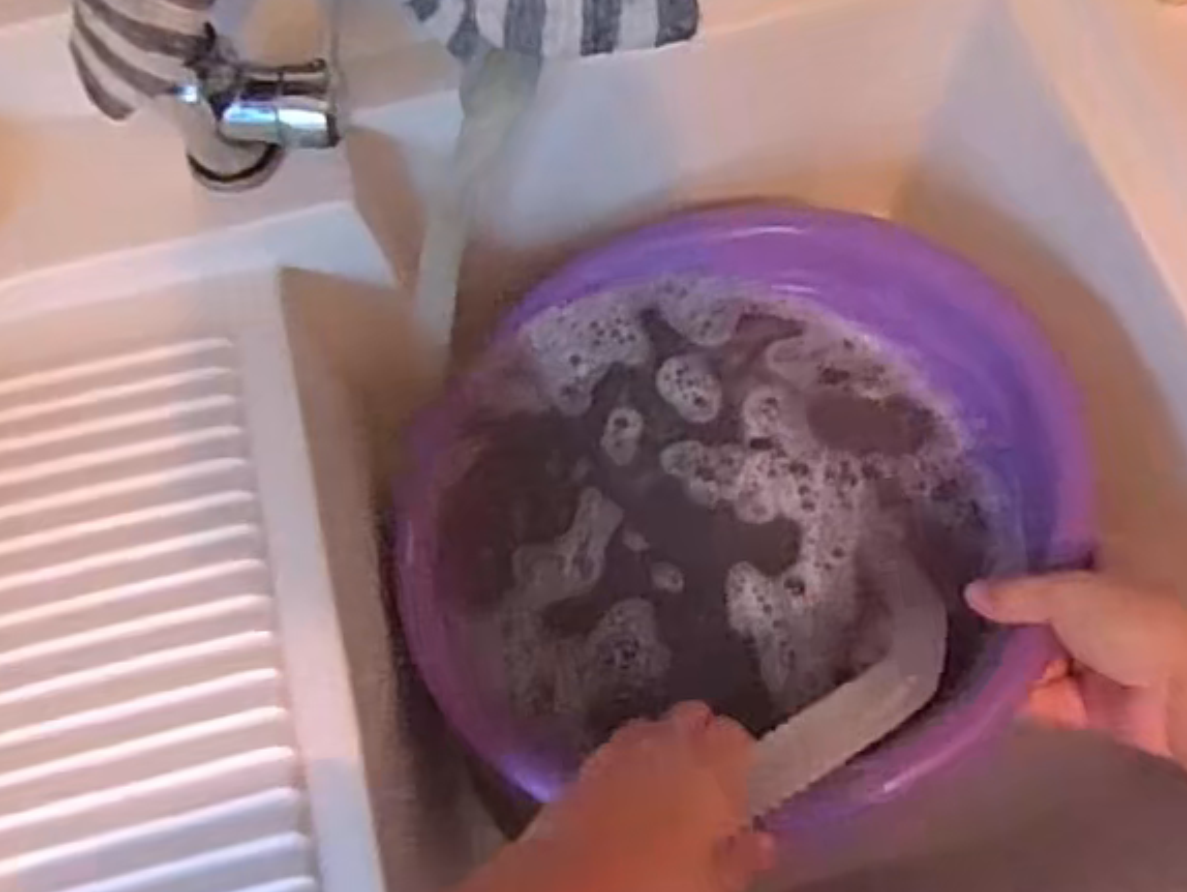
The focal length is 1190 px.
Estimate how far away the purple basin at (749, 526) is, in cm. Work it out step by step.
Endpoints: (392, 513), (1093, 513)
Real span ≈ 35.0 cm
Apparent span = 1093 − 392 = 701 px
Distance from the camera = focal length × real span ÷ apparent span = 1190 × 35.0 ÷ 701 = 59.4 cm
